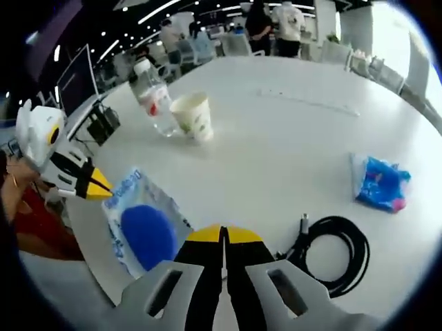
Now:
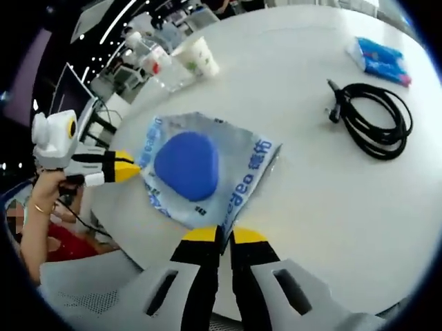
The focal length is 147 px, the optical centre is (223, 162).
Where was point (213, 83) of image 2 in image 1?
[200, 154]
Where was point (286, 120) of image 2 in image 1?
hidden
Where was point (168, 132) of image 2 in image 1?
[141, 195]
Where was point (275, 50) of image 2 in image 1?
[278, 135]
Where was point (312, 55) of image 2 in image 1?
[313, 159]
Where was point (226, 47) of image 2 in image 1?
[235, 102]
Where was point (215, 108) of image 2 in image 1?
[189, 192]
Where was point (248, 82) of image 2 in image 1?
[231, 175]
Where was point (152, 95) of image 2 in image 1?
[148, 124]
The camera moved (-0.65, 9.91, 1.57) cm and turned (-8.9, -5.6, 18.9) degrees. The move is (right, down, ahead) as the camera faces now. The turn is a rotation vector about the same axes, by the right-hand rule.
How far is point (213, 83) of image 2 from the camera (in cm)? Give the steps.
In image 1: (200, 154)
Lens distortion: too large to triangulate
Depth by eye ~ 23.4 cm
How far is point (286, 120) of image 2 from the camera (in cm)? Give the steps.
In image 1: hidden, so can't triangulate
Depth by eye ~ 14.1 cm
